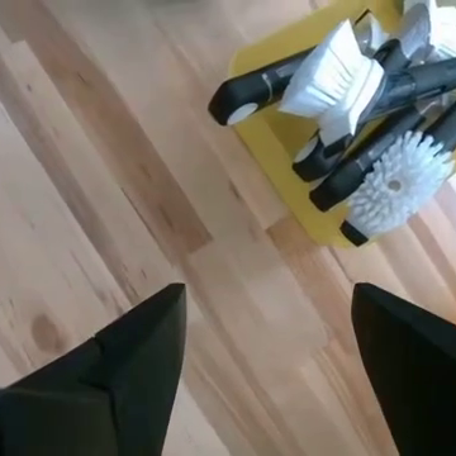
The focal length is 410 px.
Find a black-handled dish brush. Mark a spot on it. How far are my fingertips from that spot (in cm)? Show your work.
Where the fingertips would meet: pixel (276, 298), depth ~ 10.9 cm
Black-handled dish brush: pixel (413, 169), depth ~ 27.4 cm
Forward = object depth - fingertip depth = 27.4 - 10.9 = 16.5 cm
Right of the fingertips ~ 10.7 cm
Down from the fingertips ~ -5.8 cm
Total distance = sqrt(forward**2 + right**2 + down**2) = sqrt(16.5**2 + 10.7**2 + (-5.8)**2) = 20.5 cm
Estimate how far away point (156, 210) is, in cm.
35.2
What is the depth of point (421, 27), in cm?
36.5
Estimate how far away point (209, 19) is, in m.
0.393
